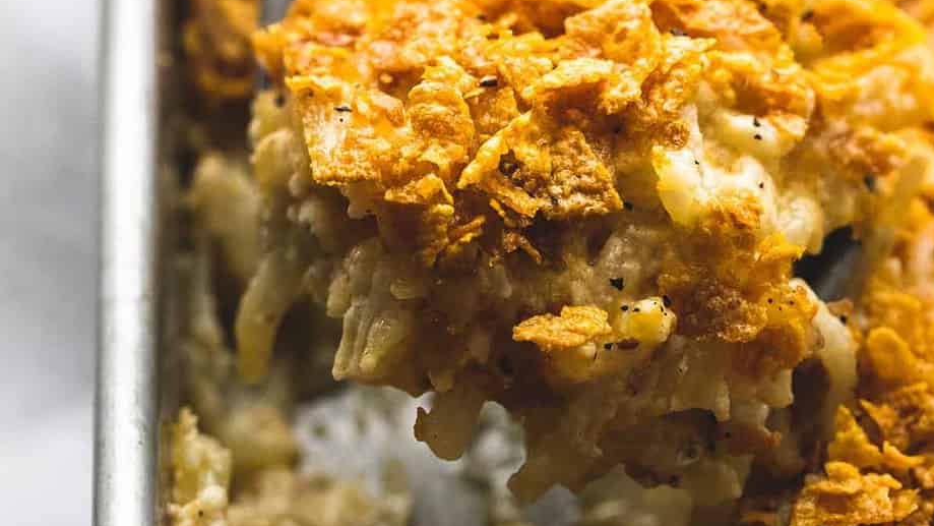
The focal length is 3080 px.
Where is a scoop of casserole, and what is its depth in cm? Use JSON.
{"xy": [595, 172], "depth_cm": 38.4}
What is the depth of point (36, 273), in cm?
46.7
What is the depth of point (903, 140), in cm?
40.8
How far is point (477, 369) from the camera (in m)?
0.392
